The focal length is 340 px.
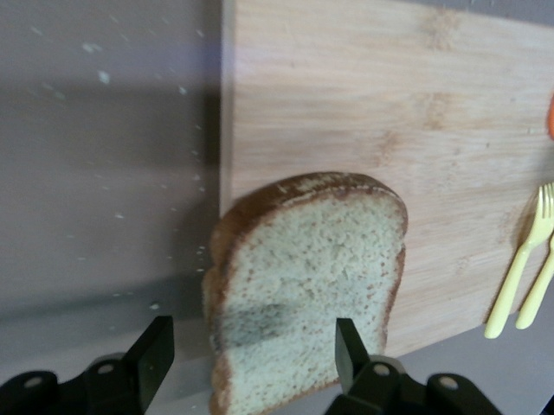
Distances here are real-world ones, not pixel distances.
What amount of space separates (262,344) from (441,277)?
0.149 metres

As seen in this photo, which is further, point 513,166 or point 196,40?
point 513,166

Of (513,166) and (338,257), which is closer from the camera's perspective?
(338,257)

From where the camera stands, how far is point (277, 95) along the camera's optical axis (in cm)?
13.7

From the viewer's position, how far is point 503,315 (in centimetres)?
30.0

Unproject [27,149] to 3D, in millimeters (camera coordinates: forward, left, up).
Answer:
(120, 91, 22)

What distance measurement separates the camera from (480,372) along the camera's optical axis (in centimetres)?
38.4

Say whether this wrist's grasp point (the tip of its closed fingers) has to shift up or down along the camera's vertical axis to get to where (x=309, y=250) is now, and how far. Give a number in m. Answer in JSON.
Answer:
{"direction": "up", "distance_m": 0.041}

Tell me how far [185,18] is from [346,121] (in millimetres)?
79

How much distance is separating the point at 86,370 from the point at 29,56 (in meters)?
0.105

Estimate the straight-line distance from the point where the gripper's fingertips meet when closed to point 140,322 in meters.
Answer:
0.061

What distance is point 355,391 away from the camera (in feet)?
0.316

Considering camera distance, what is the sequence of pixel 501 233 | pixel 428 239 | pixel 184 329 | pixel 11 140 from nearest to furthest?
pixel 11 140, pixel 184 329, pixel 428 239, pixel 501 233

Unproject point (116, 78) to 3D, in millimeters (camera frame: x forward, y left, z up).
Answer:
(122, 60, 48)

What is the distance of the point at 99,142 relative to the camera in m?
0.129

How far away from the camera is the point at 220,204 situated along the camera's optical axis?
160mm

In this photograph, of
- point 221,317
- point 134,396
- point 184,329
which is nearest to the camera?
point 134,396

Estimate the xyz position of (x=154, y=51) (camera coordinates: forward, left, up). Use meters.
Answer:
(0.123, 0.046, 0.058)

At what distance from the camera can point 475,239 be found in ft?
0.787

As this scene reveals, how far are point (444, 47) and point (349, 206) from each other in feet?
0.294

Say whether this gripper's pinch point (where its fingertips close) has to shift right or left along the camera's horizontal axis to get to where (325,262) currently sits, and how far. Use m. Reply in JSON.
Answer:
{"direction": "right", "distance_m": 0.033}

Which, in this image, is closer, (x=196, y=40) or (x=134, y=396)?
(x=134, y=396)

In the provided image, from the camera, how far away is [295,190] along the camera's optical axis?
14.5cm

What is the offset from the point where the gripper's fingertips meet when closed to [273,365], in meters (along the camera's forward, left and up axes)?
(0.016, -0.008, -0.025)

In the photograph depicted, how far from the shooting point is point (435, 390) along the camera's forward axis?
9.8 centimetres

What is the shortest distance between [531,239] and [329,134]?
206 millimetres

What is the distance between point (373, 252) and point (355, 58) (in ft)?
0.307
